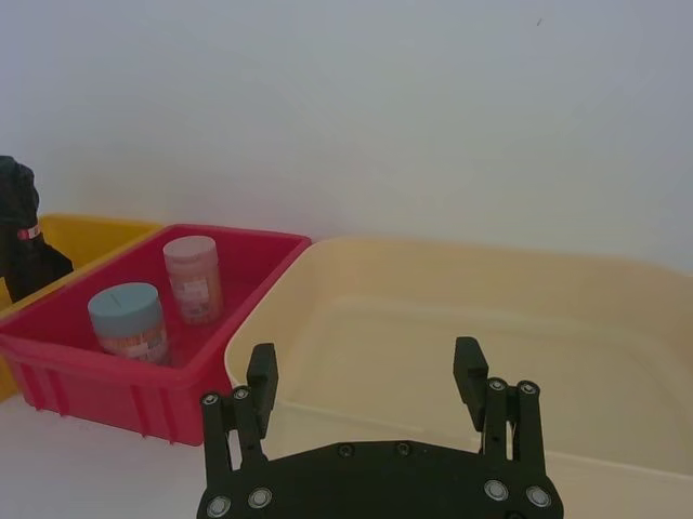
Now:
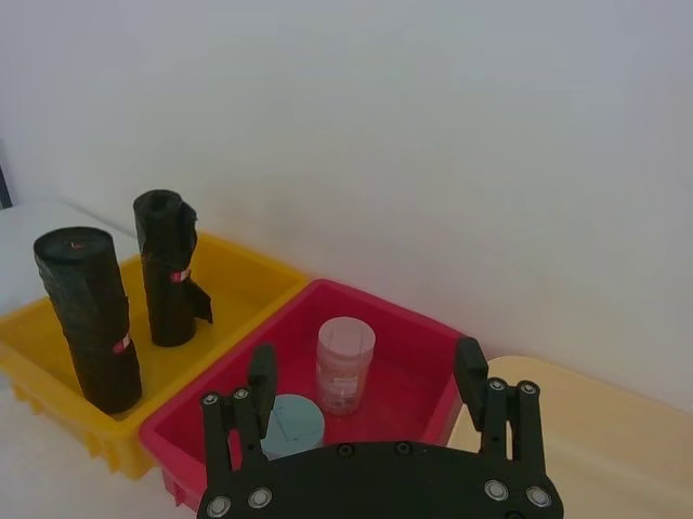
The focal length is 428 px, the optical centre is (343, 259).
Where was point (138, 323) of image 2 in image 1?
[0, 300]
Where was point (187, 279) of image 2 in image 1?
[39, 239]
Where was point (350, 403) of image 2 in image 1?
[207, 309]
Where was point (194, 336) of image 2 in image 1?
hidden
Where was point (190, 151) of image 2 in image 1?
[30, 138]
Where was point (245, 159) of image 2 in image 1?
[83, 132]
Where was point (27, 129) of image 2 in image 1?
out of view
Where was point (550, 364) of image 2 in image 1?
[366, 236]
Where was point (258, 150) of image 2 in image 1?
[92, 120]
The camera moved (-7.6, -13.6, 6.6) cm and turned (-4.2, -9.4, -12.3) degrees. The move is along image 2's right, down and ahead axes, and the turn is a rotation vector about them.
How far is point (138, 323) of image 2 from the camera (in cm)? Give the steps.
Same point in image 1: (0, 300)
Lens distortion: small
Without the rotation = (0, 300) rotated by (4.2, 9.4, 12.3) degrees = (104, 207)
Disparity in y = 207 - 323 = -116 px
Pixels from centre = 207 - 259 = -52 px
Depth = (focal length * move down - pixels from centre * move ahead) / disparity = (428 * (-13.6) - (-52) * 6.6) / (-116) = (-5820.8 - (-343.2)) / (-116) = -5477.6 / (-116) = 47.2 cm
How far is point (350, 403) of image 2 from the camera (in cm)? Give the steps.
Same point in image 1: (207, 309)
Lens distortion: small
Without the rotation = (207, 309) rotated by (4.2, 9.4, 12.3) degrees = (277, 255)
Disparity in y = 255 - 403 = -148 px
Pixels from centre = 255 - 259 = -4 px
Depth = (focal length * move down - pixels from centre * move ahead) / disparity = (428 * (-13.6) - (-4) * 6.6) / (-148) = (-5820.8 - (-26.4)) / (-148) = -5794.4 / (-148) = 39.2 cm
